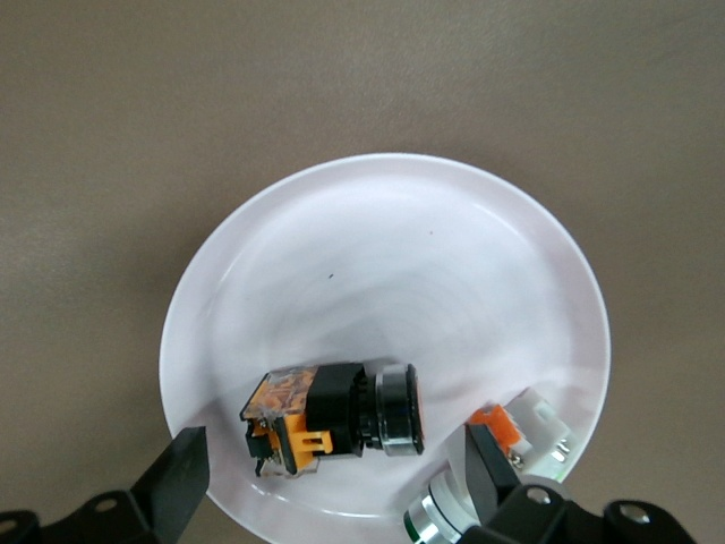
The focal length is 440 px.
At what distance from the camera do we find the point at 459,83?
170 millimetres

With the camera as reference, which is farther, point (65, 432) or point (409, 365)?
point (65, 432)

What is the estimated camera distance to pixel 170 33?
160 millimetres

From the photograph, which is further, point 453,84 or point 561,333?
point 561,333

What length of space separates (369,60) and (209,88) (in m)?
0.062

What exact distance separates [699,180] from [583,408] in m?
0.109

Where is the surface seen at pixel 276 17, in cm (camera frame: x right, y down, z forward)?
(-3.2, -9.5, 16.1)

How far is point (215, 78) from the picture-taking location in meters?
0.165

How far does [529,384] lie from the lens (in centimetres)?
20.0

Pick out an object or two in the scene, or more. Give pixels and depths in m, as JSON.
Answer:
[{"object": "switch", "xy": [331, 415], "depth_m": 0.161}, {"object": "pink plate", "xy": [385, 261], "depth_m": 0.183}]

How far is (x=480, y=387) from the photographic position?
7.85 inches

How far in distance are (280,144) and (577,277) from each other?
0.130 meters

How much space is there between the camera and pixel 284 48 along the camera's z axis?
0.164 metres

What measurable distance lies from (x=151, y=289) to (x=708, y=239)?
242 millimetres

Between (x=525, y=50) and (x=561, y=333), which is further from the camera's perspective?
(x=561, y=333)

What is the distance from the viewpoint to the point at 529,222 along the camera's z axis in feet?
0.565

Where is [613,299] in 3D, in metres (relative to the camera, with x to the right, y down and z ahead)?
(0.111, 0.012, 0.195)

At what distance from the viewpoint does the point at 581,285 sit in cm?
17.6
